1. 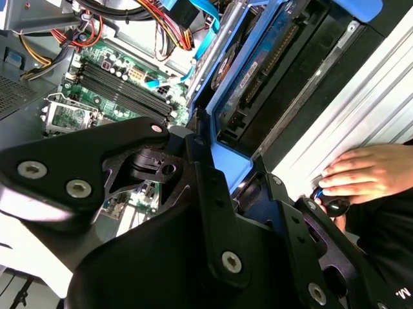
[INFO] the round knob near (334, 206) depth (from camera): 43.5 cm.
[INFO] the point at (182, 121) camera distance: 38.5 cm.
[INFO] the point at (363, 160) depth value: 40.9 cm.
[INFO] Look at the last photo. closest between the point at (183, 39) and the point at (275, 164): The point at (275, 164).
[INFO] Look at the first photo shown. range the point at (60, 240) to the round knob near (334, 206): 45.8 cm.
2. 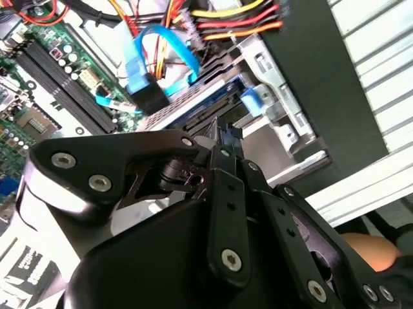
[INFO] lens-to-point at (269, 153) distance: 24.8 cm.
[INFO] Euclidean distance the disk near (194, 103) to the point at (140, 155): 10.2 cm.
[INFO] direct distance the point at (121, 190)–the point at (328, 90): 13.7 cm.
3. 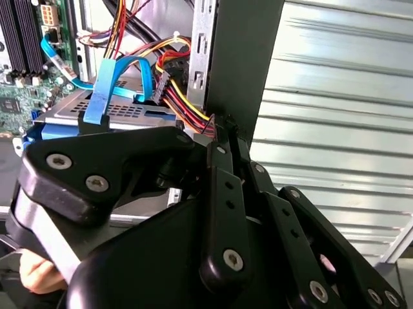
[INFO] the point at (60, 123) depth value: 20.0 cm.
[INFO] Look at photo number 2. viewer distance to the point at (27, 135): 34.0 cm.
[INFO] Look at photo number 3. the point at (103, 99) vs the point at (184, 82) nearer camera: The point at (103, 99).
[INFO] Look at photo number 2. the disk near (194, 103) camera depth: 18.5 cm.
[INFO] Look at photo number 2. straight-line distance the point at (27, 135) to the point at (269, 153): 31.6 cm.
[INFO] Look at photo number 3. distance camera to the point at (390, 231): 49.3 cm.
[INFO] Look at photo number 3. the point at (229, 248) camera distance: 6.7 cm.
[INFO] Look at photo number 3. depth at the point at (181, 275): 6.2 cm.
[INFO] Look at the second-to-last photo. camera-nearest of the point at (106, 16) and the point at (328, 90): The point at (328, 90).
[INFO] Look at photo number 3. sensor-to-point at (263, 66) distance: 15.7 cm.
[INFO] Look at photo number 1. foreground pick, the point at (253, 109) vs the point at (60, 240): The point at (60, 240).
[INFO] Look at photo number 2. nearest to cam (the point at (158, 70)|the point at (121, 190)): The point at (121, 190).
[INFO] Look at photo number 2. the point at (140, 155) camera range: 9.1 cm.
